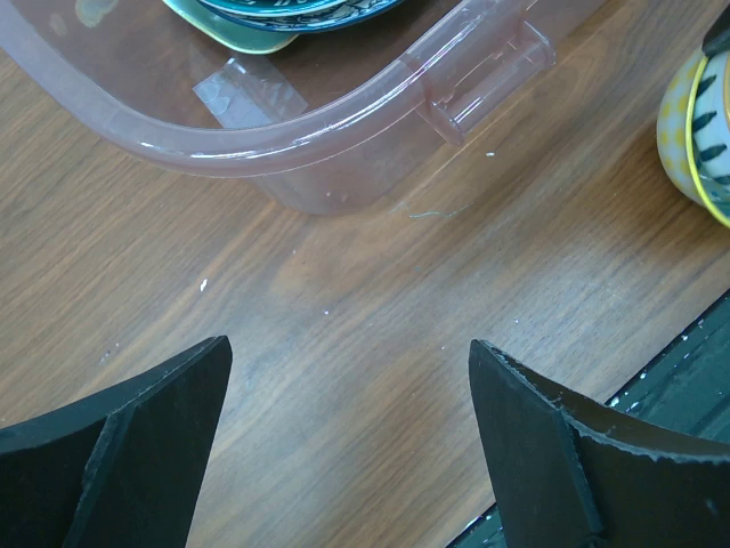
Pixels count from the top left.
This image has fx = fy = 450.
What's the length of the vector from the spot at pixel (305, 275) to the spot at pixel (339, 246), in inches?
roughly 1.2 in
Say which is more distant from the camera: the spot at pixel (54, 35) or the spot at pixel (321, 194).
the spot at pixel (321, 194)
At what distance from the camera does the spot at pixel (305, 275) appear, in inches?
roughly 11.7 in
Check whether the distance from the camera to the spot at pixel (100, 86) exceeds 13 in. True or false?
false
Would you say the spot at pixel (339, 246) or the spot at pixel (95, 474) is farther from the camera?
the spot at pixel (339, 246)
the camera and the spot at pixel (557, 312) less than 20 in apart? True or false?
true
What's the straight distance from the spot at pixel (95, 474) over to the spot at pixel (100, 86), in inches?
roughly 5.3 in
Roughly how far is the spot at pixel (321, 194) from the spot at pixel (557, 312) in the actual scene, in inches?
roughly 6.6 in
